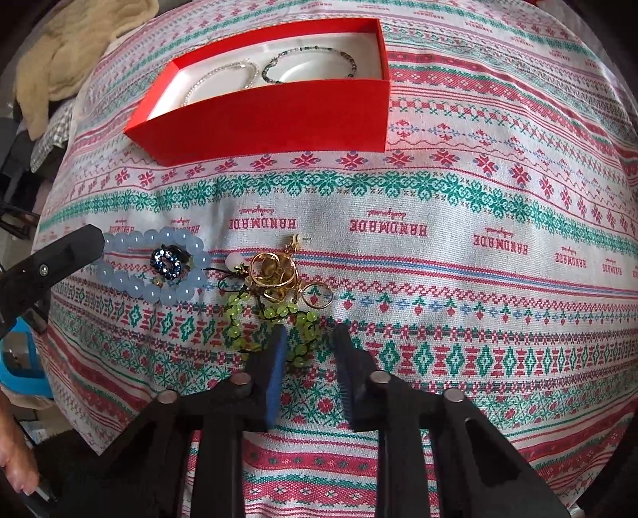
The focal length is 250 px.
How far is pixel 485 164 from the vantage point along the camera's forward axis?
114 mm

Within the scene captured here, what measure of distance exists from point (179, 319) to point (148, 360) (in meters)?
0.042

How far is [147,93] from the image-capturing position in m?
0.126

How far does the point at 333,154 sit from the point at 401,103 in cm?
7.2

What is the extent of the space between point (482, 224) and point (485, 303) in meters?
0.045

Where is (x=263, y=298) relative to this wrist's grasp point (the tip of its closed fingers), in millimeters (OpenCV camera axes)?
(-28, -20, 5)

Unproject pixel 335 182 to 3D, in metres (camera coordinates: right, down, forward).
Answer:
(0.013, -0.047, 0.127)

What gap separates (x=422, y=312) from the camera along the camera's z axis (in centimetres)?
11.7

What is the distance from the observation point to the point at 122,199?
0.161 metres

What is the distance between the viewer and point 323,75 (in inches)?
4.69

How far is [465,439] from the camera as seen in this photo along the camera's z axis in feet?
0.151

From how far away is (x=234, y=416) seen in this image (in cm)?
6.1

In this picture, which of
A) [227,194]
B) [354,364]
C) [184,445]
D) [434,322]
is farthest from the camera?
[227,194]

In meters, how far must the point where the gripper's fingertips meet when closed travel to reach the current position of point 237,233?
0.074

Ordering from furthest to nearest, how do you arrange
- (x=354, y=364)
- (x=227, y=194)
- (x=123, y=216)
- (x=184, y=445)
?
(x=123, y=216) → (x=227, y=194) → (x=354, y=364) → (x=184, y=445)

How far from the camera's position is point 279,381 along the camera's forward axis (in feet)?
0.286

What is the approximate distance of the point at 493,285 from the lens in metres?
0.111

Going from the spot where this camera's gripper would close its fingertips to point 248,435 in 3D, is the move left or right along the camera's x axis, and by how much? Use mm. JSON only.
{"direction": "left", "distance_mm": 36}

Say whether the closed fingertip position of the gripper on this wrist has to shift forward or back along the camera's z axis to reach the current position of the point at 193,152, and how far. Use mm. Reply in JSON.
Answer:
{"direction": "forward", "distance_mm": 25}

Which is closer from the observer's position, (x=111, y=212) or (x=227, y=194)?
(x=227, y=194)

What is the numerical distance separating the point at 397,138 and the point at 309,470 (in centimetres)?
20.8

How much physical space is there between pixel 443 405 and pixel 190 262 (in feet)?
0.500

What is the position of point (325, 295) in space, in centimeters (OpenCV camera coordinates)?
(0.7, 1.4, 12.9)

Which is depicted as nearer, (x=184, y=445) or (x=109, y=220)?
(x=184, y=445)

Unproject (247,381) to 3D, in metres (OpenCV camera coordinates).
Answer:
(-0.022, 0.038, 0.074)

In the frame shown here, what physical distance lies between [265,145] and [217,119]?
1.50 inches

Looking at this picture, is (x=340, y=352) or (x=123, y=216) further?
(x=123, y=216)
